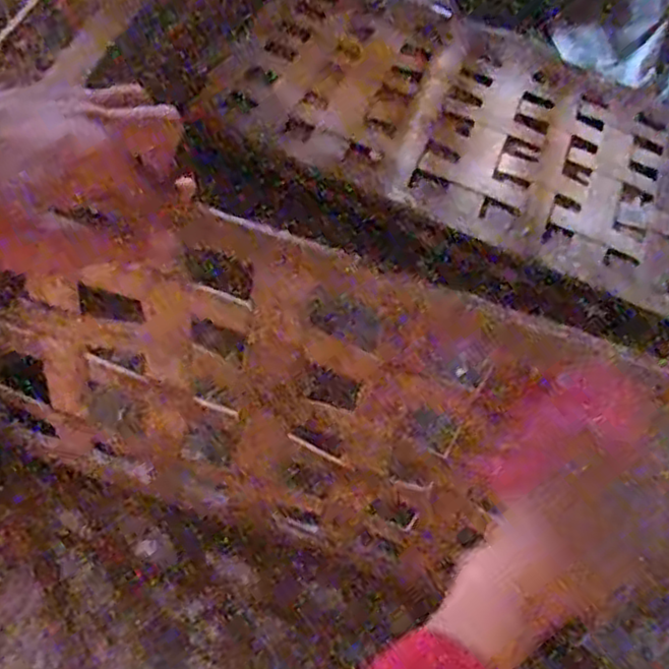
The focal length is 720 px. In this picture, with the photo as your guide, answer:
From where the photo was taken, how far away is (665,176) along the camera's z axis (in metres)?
0.743

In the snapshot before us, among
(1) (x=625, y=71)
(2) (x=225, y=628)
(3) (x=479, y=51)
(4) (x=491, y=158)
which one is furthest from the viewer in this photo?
(1) (x=625, y=71)

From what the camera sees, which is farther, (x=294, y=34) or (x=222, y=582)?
(x=294, y=34)

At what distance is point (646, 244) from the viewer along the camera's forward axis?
690mm

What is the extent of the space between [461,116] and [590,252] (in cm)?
19.1

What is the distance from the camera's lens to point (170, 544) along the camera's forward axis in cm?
53.7

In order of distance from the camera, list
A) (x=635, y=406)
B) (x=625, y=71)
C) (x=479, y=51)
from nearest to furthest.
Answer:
(x=635, y=406)
(x=479, y=51)
(x=625, y=71)

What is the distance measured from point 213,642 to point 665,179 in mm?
616

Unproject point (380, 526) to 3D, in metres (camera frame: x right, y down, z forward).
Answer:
(0.035, 0.145, 0.543)

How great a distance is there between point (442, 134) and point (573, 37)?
1.045 ft

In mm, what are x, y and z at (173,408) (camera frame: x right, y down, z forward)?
(-119, 55, 536)

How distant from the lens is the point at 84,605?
0.521 meters

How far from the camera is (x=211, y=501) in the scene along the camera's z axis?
541 millimetres

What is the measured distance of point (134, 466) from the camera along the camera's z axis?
0.539m

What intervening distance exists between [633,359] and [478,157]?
24.4 centimetres

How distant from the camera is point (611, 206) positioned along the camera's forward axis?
0.706 metres

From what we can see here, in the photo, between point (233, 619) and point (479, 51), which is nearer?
point (233, 619)

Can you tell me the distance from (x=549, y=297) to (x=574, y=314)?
0.028 m

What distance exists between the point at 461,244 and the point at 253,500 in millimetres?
292

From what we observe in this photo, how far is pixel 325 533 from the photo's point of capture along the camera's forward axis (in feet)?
1.785

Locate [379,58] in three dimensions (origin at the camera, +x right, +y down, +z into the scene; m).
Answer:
(0.046, -0.282, 0.741)

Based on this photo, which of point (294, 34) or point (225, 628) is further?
point (294, 34)

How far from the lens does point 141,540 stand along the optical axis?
1.761 ft
